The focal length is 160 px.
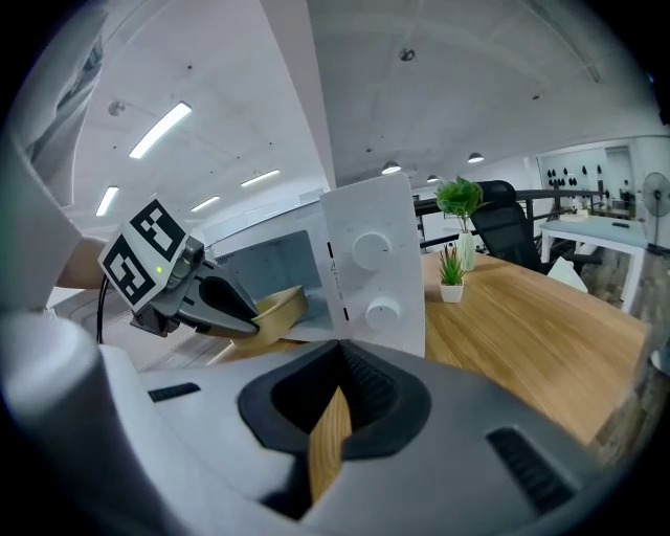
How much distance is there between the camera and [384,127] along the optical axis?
305.9cm

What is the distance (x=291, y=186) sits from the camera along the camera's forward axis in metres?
4.880

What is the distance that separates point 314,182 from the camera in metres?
4.885

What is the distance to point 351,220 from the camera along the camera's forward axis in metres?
0.165

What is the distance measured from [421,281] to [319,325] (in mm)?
204

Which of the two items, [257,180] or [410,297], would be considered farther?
[257,180]

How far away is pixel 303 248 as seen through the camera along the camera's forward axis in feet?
1.735

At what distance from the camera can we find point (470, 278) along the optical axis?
394 millimetres

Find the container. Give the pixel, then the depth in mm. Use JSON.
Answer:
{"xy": [280, 307], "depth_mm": 228}

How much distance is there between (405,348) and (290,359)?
17.3 centimetres

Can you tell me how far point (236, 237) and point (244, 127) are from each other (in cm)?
392.3

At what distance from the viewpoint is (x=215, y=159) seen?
296.5cm

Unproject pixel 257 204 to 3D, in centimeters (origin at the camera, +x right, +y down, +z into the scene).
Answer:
(-297.0, -206.3, 508.4)

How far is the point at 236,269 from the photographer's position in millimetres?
381

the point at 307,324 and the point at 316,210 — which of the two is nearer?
the point at 316,210

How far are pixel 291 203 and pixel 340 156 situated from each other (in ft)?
7.157

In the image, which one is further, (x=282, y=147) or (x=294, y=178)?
(x=294, y=178)

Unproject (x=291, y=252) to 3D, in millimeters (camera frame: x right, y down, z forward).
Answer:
(-173, -35, 547)
